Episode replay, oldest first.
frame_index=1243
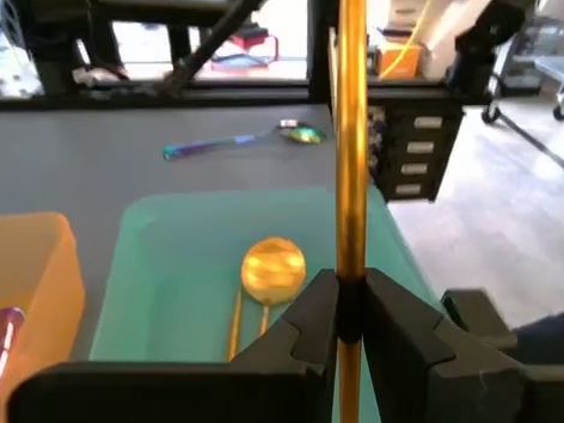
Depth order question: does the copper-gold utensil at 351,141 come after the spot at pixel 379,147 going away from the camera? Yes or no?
no
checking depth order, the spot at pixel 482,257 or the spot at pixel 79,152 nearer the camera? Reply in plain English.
Should be the spot at pixel 79,152.
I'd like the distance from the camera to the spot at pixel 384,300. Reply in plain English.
The camera is 8 centimeters from the spot at pixel 384,300.
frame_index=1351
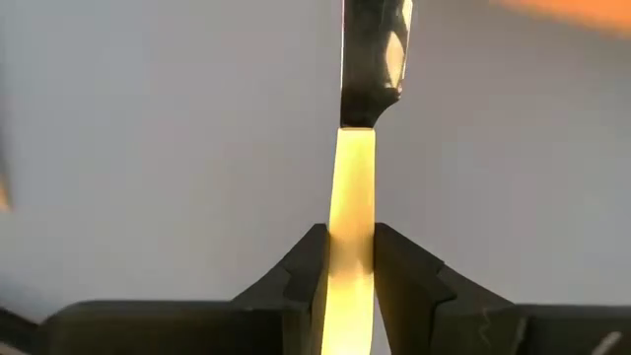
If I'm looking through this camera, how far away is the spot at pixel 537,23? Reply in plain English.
About 15 centimeters from the camera.
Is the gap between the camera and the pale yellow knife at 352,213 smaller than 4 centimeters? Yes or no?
no
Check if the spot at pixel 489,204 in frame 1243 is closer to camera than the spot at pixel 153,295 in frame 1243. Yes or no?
no
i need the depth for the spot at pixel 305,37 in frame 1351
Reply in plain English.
17 centimeters or so.
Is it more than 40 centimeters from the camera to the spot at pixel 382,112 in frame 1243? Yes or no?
yes
